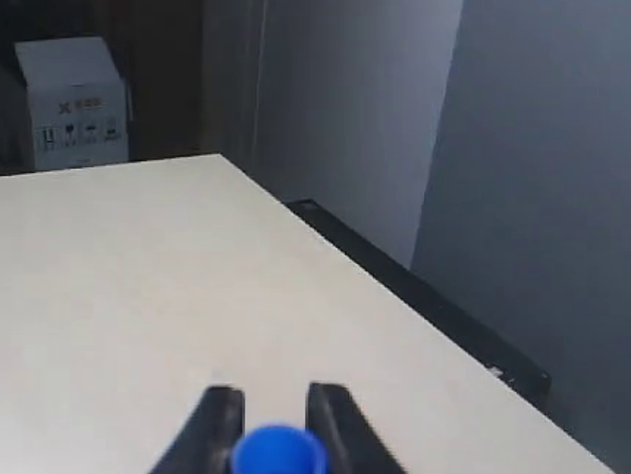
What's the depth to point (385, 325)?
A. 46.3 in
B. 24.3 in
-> B.
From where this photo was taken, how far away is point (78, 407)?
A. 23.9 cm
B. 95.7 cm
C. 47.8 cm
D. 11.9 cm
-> C.
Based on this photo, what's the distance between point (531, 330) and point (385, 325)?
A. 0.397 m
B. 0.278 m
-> A.
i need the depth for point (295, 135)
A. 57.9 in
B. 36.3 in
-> A.
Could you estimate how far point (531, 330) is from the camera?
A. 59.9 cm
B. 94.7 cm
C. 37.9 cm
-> B.
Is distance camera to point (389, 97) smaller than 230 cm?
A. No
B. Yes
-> B.
